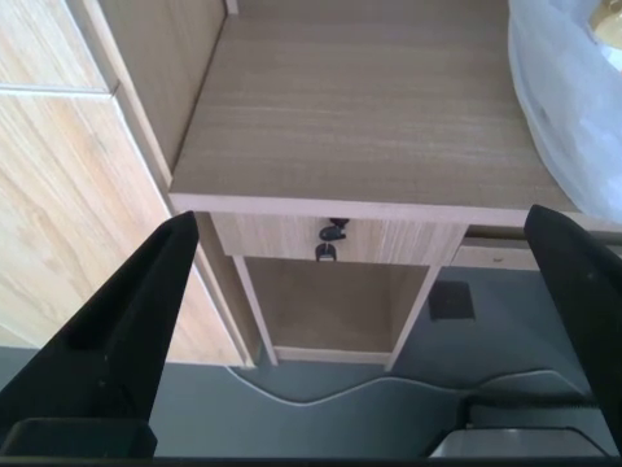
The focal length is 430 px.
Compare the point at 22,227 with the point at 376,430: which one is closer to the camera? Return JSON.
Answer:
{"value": "point at 22,227"}
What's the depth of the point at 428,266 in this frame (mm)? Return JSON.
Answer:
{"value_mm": 596}
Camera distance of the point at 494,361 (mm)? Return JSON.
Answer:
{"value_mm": 1023}
